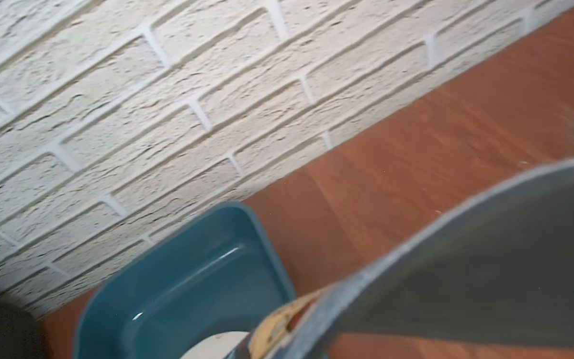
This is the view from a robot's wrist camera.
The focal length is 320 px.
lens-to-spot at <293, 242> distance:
41.0cm
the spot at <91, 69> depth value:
32.7cm
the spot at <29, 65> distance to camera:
30.4cm
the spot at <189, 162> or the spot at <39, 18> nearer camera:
The spot at <39, 18>
